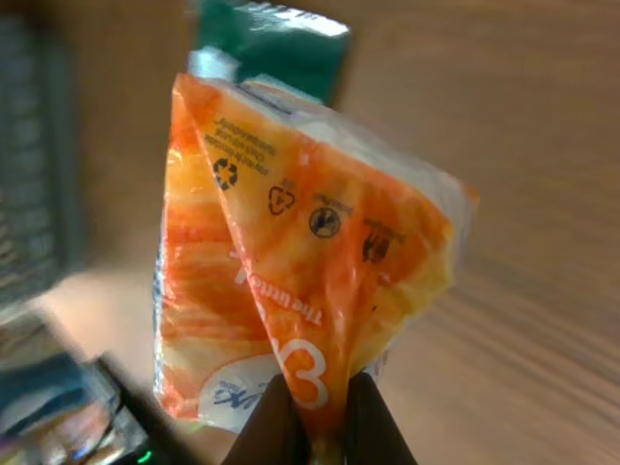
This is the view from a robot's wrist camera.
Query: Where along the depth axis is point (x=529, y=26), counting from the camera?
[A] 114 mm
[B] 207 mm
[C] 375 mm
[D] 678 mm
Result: B
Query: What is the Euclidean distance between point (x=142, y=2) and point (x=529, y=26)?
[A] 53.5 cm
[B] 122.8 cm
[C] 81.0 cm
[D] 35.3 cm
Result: D
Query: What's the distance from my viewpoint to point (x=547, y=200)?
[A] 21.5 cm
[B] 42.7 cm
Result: A
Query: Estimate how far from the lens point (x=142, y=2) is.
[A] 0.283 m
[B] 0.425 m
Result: B
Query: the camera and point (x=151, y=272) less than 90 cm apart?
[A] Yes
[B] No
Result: A
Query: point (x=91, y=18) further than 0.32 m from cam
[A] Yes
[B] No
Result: A
